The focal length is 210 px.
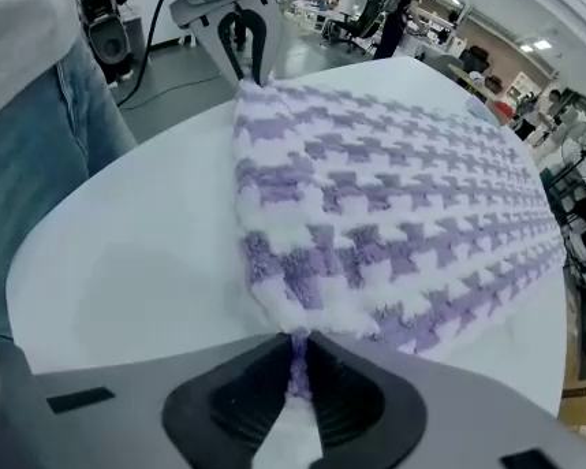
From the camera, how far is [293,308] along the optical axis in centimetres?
12.2

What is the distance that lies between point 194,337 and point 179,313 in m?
0.018

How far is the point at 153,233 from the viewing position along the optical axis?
138 millimetres

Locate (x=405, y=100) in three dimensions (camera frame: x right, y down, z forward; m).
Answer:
(0.205, -0.247, 0.311)

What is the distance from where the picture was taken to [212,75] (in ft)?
6.906

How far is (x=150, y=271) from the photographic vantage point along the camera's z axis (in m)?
0.127

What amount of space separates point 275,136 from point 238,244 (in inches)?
4.22

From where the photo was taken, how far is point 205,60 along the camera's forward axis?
2.296m

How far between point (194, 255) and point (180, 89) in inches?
106.74

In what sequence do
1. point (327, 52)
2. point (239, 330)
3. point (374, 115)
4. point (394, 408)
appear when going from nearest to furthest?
point (394, 408) < point (239, 330) < point (374, 115) < point (327, 52)

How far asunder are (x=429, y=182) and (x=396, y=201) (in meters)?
0.071

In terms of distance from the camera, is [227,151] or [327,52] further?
[327,52]

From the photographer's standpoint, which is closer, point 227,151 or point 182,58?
point 227,151

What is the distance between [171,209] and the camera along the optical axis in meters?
0.148

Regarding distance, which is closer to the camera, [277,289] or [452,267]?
[277,289]

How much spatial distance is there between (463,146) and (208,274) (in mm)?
420

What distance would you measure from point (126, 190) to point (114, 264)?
0.214 feet

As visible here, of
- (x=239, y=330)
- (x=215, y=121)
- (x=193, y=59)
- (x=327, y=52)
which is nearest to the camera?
(x=239, y=330)

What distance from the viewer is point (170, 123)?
1.636m

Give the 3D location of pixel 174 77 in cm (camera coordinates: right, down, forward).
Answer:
(-150.7, -196.3, 201.7)

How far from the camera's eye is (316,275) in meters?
0.134

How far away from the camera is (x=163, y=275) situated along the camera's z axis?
12.7 centimetres

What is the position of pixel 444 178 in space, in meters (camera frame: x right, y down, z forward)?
(0.191, -0.070, 0.220)
